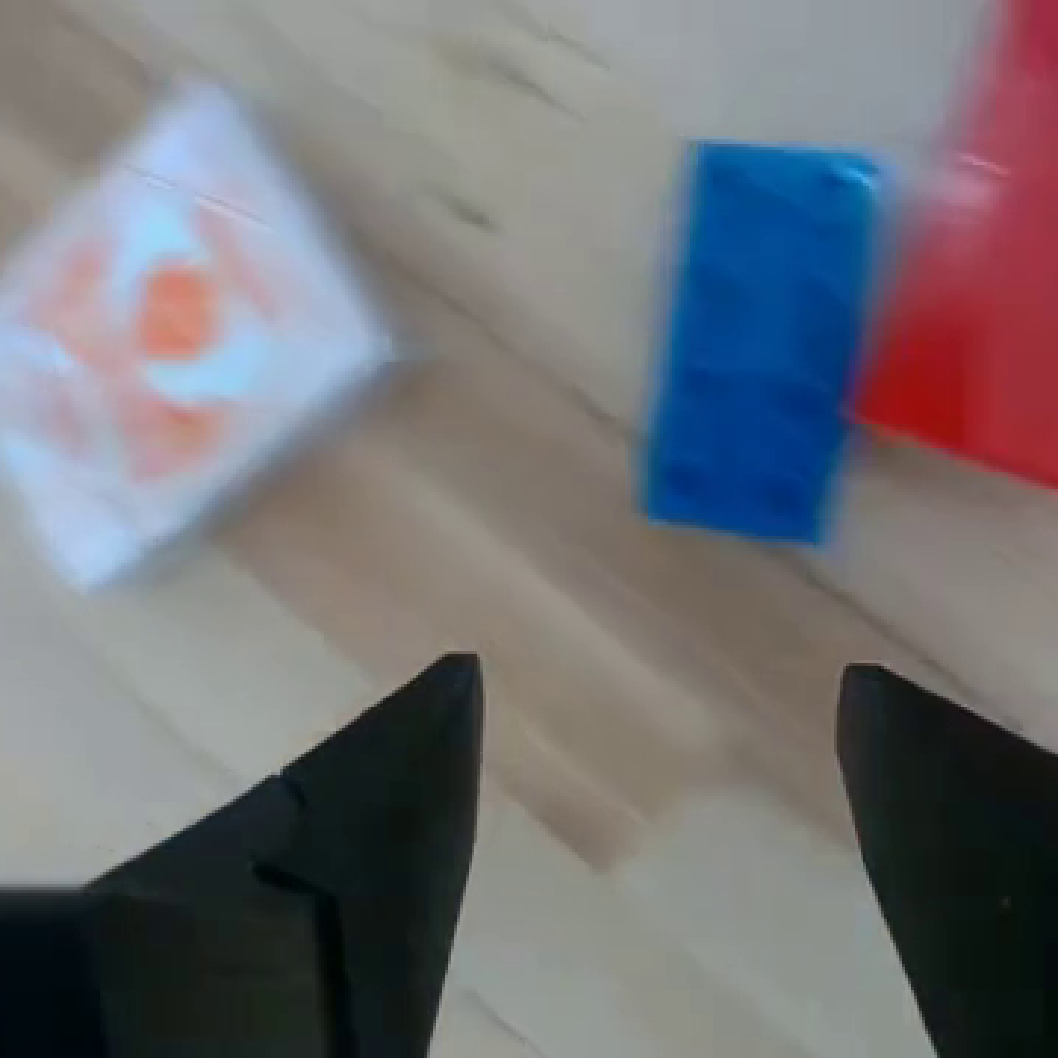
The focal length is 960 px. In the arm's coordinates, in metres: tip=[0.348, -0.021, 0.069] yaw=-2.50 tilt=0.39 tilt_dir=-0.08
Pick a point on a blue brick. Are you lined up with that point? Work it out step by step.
Blue brick: pixel (770, 293)
Spot straight below the gripper: (748, 589)
Error right in the picture ≈ 0.004 m
Error up in the picture ≈ 0.053 m
Picture right, in the arm's axes = (cos(yaw), sin(yaw)) = (cos(-2.50), sin(-2.50)) = (-0.801, -0.598)
Picture up, in the arm's axes = (-sin(yaw), cos(yaw)) = (0.598, -0.801)
Move = error right × picture right + error up × picture up = 0.004 × (-0.801, -0.598) + 0.053 × (0.598, -0.801) = (0.028, -0.045) m
Target = tip + move = (0.348, -0.021) + (0.028, -0.045) = (0.376, -0.066) m
Distance to move = √(0.028² + (-0.045)²) = 0.053 m
Lined up (within 0.02 m)? 0.053 ≥ 0.02, so no
